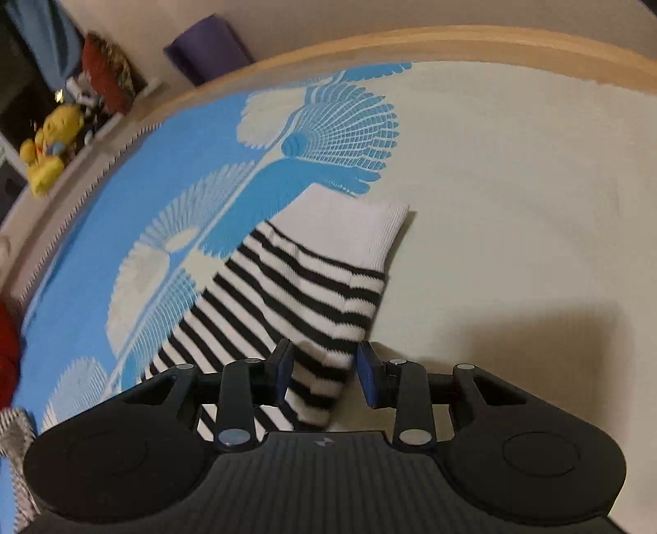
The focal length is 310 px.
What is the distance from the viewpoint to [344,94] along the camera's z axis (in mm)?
324

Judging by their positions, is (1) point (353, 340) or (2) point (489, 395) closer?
(2) point (489, 395)

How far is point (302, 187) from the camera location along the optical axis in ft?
0.873

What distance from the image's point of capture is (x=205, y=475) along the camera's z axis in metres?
0.045

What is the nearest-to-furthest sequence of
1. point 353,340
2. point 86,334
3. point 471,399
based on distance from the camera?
1. point 471,399
2. point 353,340
3. point 86,334

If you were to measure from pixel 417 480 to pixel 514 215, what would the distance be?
175 millimetres

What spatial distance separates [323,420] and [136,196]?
54.7cm

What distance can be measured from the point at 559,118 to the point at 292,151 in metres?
0.269

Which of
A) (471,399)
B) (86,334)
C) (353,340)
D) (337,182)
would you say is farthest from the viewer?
(86,334)

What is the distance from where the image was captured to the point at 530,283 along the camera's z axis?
0.142m

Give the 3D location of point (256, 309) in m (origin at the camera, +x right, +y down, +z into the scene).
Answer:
(-0.051, 0.024, 0.215)

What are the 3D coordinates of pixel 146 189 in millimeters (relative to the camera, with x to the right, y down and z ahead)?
(-336, -161, 480)

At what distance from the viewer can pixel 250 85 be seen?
0.482 meters

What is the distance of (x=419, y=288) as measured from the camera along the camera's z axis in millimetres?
171

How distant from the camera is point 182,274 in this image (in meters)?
0.279

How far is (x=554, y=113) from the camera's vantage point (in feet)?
0.612

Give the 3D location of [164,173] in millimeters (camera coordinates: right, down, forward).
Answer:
(-293, -184, 473)

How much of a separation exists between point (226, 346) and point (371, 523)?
191mm

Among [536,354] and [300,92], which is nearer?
[536,354]

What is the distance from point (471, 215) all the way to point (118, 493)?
0.688 ft

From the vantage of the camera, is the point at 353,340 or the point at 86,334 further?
the point at 86,334

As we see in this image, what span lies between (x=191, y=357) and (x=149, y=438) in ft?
0.599

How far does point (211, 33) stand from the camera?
0.706 m
